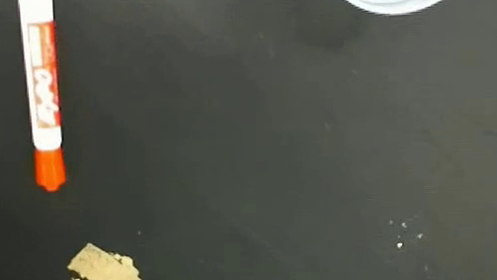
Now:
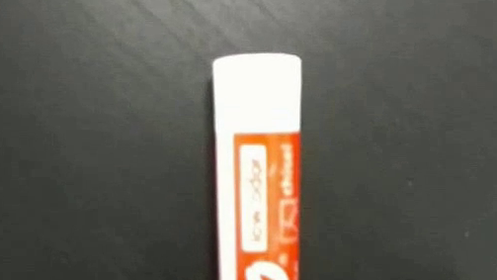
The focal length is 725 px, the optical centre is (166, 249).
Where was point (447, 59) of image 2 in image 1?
out of view
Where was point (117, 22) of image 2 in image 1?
out of view
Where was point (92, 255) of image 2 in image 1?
out of view
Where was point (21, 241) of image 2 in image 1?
out of view
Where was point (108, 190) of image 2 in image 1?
out of view
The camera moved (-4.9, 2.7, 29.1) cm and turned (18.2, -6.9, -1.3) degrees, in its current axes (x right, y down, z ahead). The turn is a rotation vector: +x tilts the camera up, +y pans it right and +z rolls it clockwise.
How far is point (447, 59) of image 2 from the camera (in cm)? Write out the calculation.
Same point in image 1: out of view, so can't triangulate
Estimated depth ~ 16.9 cm
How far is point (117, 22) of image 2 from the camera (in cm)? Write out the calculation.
Same point in image 1: out of view, so can't triangulate
Estimated depth ~ 16.5 cm
